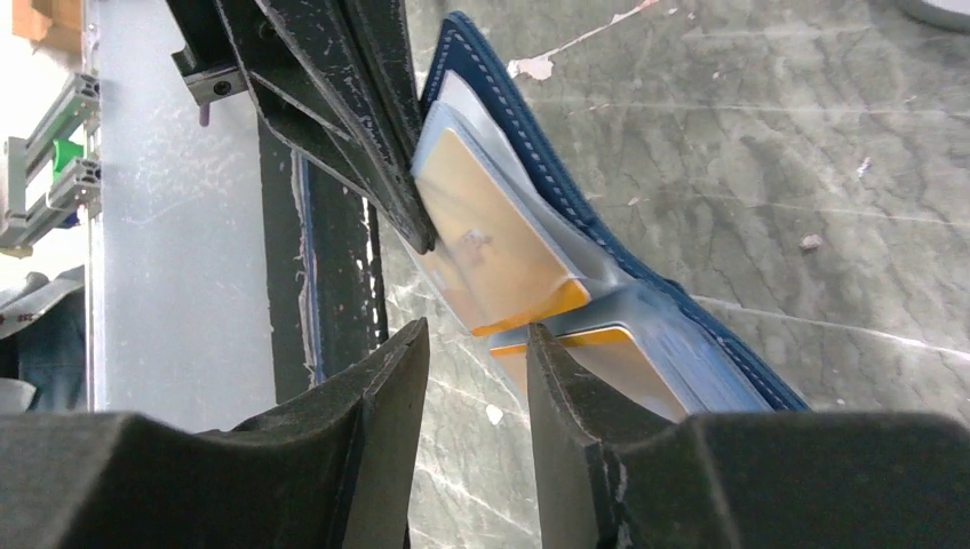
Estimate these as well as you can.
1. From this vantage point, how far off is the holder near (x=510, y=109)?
11.2 cm
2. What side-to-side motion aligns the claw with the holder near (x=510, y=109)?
right by 0.9 cm
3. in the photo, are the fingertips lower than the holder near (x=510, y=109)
yes
